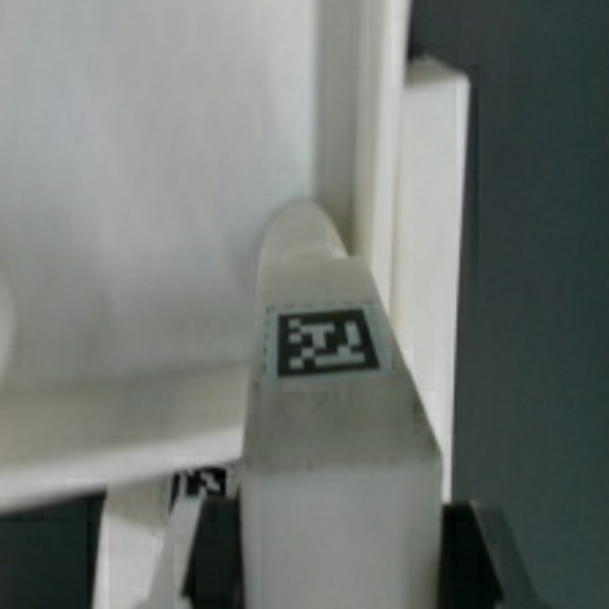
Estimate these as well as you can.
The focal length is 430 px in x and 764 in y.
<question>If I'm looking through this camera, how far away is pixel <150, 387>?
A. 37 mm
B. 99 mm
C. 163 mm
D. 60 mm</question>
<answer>C.</answer>
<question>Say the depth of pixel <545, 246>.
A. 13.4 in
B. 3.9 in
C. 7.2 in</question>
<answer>C.</answer>
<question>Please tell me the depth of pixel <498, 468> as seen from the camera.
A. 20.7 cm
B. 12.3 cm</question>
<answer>A.</answer>
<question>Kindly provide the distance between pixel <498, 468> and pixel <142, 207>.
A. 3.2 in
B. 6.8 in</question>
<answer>B.</answer>
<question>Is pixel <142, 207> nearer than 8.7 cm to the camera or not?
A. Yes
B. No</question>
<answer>B.</answer>
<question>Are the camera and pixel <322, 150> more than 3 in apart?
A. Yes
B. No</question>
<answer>A.</answer>
